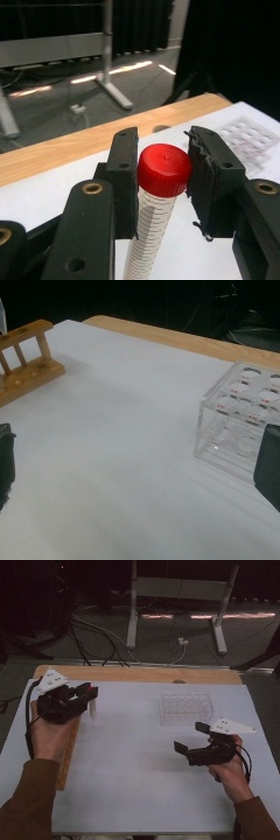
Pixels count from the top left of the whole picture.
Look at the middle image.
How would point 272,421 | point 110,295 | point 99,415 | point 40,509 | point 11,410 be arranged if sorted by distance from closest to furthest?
point 272,421 → point 40,509 → point 99,415 → point 11,410 → point 110,295

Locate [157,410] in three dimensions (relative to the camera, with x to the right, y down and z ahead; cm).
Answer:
(2.1, -1.3, 32.7)

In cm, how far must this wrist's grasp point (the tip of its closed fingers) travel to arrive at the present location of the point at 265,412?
14.1

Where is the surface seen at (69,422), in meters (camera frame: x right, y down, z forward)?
(-0.091, 0.004, 0.318)

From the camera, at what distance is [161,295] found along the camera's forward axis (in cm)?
146.0

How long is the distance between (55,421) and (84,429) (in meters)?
0.046

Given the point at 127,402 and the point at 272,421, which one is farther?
the point at 127,402

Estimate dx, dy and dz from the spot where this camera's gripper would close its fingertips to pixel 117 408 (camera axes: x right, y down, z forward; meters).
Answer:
(-0.025, -0.021, 0.221)

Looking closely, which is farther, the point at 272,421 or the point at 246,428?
the point at 246,428

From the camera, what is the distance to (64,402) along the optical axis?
1.161 ft

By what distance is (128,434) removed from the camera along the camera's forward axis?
296 mm

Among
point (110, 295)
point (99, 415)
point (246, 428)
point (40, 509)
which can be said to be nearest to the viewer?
point (40, 509)

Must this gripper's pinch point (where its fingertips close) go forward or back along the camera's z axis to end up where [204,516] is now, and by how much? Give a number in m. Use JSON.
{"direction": "forward", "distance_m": 0.107}

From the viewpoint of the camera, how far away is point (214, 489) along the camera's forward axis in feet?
0.781

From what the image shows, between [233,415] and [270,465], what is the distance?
0.130 m

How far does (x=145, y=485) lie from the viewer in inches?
9.58

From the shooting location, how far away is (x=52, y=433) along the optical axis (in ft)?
1.006

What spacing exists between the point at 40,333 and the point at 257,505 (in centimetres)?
34.3

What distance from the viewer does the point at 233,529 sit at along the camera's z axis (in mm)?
211

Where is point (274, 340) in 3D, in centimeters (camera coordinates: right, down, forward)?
(86.0, -51.7, 175.0)

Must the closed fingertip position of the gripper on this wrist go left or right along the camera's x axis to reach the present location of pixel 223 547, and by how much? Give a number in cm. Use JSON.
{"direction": "right", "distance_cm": 6.8}

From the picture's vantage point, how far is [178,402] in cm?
33.6

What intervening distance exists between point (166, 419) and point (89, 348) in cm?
25.3

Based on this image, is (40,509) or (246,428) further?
(246,428)

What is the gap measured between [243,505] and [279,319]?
1647 millimetres

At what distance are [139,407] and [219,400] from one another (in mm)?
129

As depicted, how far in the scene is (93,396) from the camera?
0.360 metres
